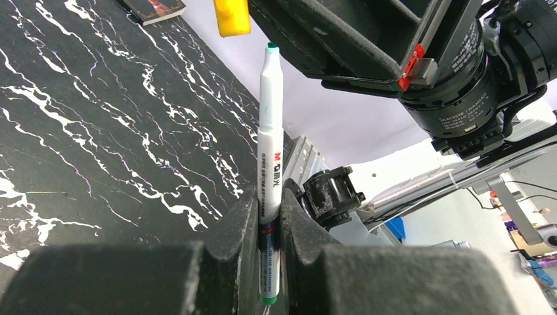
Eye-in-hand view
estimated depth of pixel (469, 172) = 60 cm
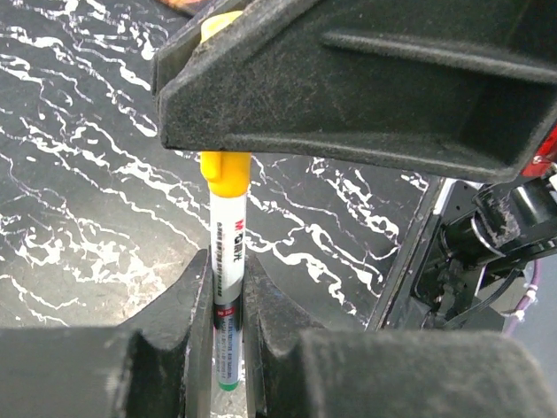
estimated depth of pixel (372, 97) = 8 cm
